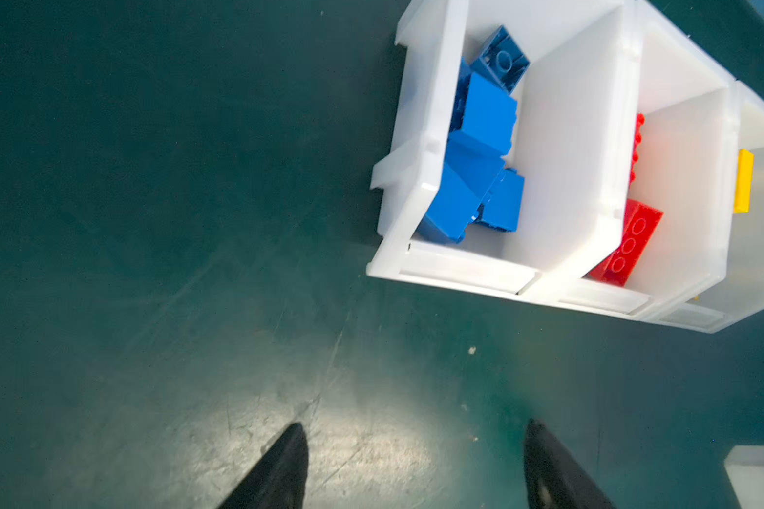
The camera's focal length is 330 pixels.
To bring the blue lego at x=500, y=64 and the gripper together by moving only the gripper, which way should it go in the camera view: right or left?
right

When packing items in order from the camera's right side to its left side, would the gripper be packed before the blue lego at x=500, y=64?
no

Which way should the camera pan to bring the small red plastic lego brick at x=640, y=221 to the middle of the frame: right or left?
right

